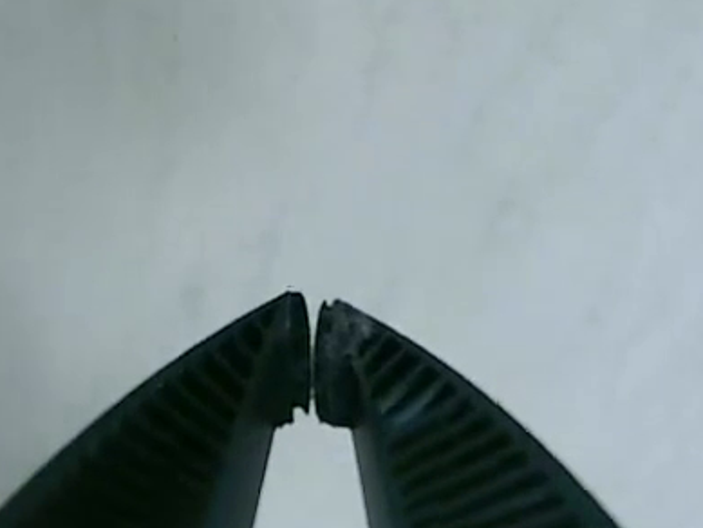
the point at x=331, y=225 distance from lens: 210 mm.
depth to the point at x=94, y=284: 198 mm.
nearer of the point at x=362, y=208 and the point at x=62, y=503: The point at x=62, y=503.
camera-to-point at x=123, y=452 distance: 100 mm.
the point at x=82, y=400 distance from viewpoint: 198 mm.
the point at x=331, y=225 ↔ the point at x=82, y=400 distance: 74 mm.
